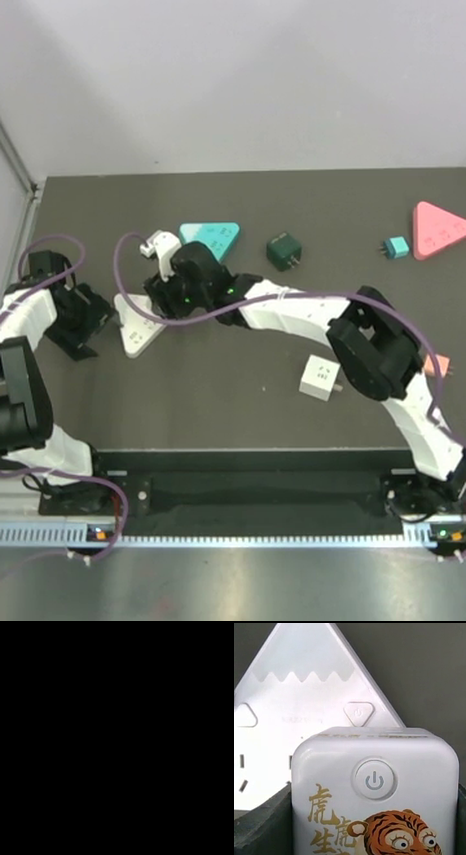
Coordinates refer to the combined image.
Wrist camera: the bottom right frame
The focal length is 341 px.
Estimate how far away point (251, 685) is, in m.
0.184
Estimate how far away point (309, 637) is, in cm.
17.8
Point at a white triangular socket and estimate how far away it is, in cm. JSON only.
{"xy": [282, 726], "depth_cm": 18.1}
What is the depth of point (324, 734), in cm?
12.4
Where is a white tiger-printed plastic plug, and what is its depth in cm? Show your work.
Position in the image: (374, 792)
Opposite edges: (294, 810), (455, 814)
Size in the image = sqrt((455 - 294)**2 + (814 - 810)**2) = 161 px
True size ~ 5.3 cm
Depth = focal length * true size / size in the image = 341 * 5.3 / 161 = 11.2 cm
